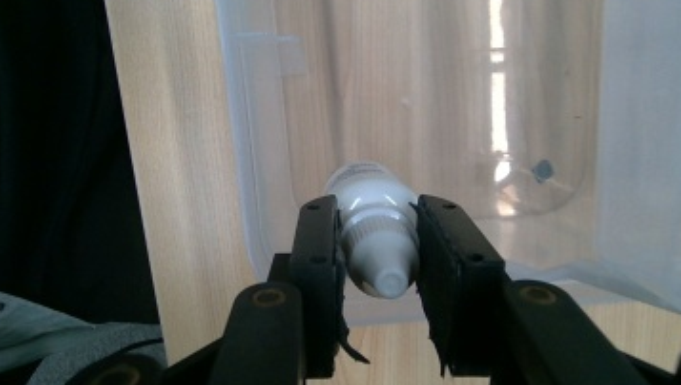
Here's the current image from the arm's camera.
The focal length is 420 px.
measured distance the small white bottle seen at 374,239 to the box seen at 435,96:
16 centimetres
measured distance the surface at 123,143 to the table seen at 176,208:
9 centimetres
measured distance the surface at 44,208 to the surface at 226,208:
14 centimetres
